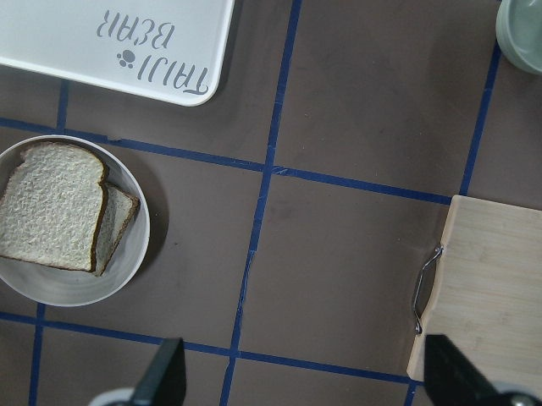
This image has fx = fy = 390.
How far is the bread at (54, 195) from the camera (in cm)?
42.8
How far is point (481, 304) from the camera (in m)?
0.485
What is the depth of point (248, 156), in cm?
46.8
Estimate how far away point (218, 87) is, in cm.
45.5
